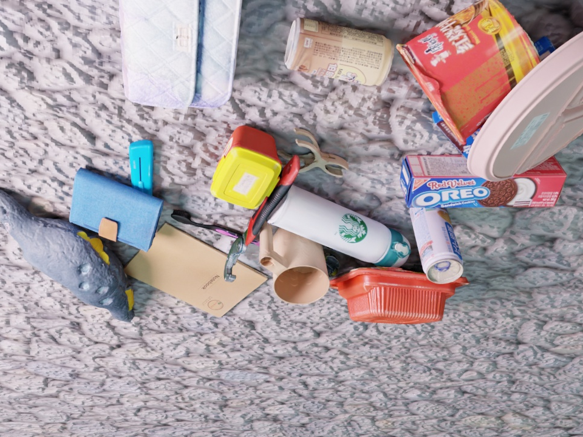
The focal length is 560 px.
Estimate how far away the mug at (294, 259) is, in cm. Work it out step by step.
Edges: (291, 232), (291, 303)
Physical size parallel to the image plane ≈ 10.8 cm
Size in pixels = 303 - 232 = 71 px
Depth = focal length · physical size / size in pixels = 560 · 10.8 / 71 = 85.2 cm
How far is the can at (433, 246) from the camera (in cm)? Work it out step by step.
Edges: (428, 208), (445, 283)
Physical size parallel to the image plane ≈ 11.0 cm
Size in pixels = √((445 - 428)² + (283 - 208)²) = 77 px
Depth = focal length · physical size / size in pixels = 560 · 11.0 / 77 = 80.0 cm
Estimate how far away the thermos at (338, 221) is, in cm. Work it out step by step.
Edges: (280, 204), (409, 256)
Physical size parallel to the image plane ≈ 20.8 cm
Size in pixels = √((409 - 280)² + (256 - 204)²) = 139 px
Depth = focal length · physical size / size in pixels = 560 · 20.8 / 139 = 83.8 cm
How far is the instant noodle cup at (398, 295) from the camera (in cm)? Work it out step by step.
Edges: (331, 279), (462, 285)
Physical size parallel to the image plane ≈ 20.8 cm
Size in pixels = √((462 - 331)² + (285 - 279)²) = 131 px
Depth = focal length · physical size / size in pixels = 560 · 20.8 / 131 = 88.9 cm
